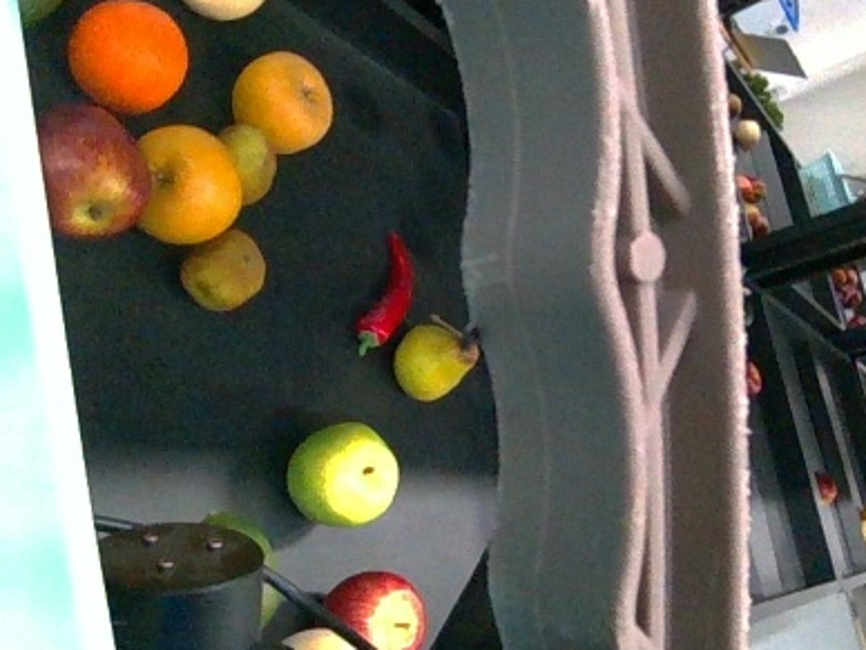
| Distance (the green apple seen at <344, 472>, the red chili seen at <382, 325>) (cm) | 17.6 |
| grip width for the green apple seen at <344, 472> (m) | 0.079 |
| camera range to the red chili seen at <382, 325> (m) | 0.736 |
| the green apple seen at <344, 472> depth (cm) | 59.7 |
